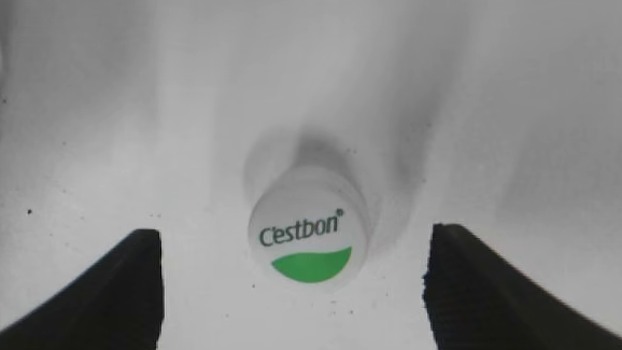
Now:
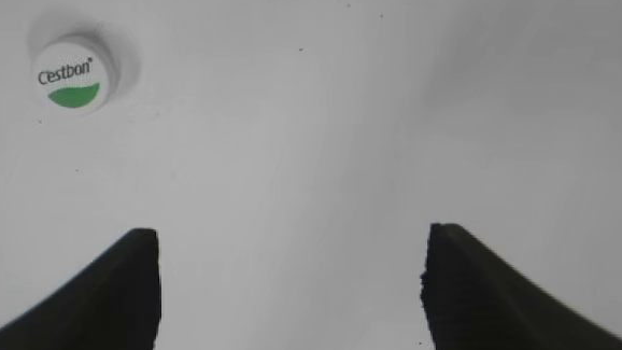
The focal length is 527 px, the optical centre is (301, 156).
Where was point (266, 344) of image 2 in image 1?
out of view
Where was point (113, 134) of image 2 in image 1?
[358, 311]
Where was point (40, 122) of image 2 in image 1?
[253, 288]
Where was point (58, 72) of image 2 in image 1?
[290, 230]
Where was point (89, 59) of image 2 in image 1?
[339, 212]
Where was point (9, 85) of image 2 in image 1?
[214, 237]
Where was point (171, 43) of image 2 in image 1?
[466, 178]
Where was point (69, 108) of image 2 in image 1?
[301, 282]
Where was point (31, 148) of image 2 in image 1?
[239, 323]
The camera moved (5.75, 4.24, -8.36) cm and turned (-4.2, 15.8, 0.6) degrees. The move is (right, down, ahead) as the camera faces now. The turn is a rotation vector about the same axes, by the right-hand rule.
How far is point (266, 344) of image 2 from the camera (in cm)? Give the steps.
In image 1: out of view, so can't triangulate
Estimated depth ≈ 28.0 cm
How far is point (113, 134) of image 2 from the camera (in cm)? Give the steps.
In image 1: (358, 311)
Lens distortion: small
With the camera's turn undone = (358, 311) rotated by (4.2, -15.8, -0.6) degrees = (213, 271)
Shift in y = 271 − 134 = 137 px
Pixels from centre = 271 − 156 = 115 px
Depth = (focal length × move down − pixels from centre × move ahead) ÷ shift = (527 × 4.24 − 115 × (-8.36)) ÷ 137 = (2234.48 − (-961.4)) ÷ 137 = 3195.88 ÷ 137 = 23.3 cm
